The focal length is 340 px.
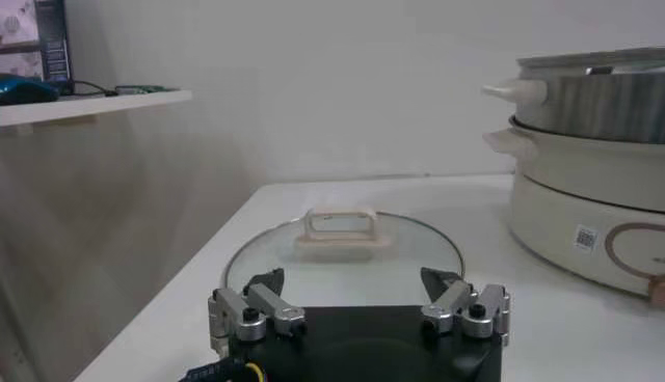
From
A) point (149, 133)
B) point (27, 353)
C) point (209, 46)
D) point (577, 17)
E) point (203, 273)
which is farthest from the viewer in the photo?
point (27, 353)

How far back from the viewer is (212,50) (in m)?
0.695

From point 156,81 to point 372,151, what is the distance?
48.8cm

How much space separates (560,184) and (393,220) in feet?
0.759

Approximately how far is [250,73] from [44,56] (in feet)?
1.329

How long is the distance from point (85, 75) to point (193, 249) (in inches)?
18.12

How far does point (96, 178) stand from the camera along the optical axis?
2.707 ft

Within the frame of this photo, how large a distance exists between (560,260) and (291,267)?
0.980ft

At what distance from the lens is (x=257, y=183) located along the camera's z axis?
77.9 centimetres

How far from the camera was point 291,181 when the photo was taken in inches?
30.19

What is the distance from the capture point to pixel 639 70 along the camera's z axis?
26.7 centimetres

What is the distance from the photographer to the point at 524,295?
0.337 m

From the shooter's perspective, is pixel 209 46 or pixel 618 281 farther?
pixel 209 46

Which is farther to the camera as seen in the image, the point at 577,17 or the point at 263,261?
the point at 577,17

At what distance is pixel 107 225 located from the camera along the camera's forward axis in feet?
2.845

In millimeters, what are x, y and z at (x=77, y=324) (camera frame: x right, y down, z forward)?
(-766, 385, 1001)

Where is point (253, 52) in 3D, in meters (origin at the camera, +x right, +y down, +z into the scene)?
(-0.167, -0.286, 0.686)

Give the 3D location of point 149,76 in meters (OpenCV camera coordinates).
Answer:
(-0.402, -0.254, 0.728)

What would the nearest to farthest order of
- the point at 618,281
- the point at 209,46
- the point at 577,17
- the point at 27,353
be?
1. the point at 618,281
2. the point at 577,17
3. the point at 209,46
4. the point at 27,353

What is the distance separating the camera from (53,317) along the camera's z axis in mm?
1003

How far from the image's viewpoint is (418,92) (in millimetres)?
672

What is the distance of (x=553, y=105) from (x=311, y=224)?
28.8 cm

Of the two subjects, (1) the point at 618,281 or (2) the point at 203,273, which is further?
(2) the point at 203,273
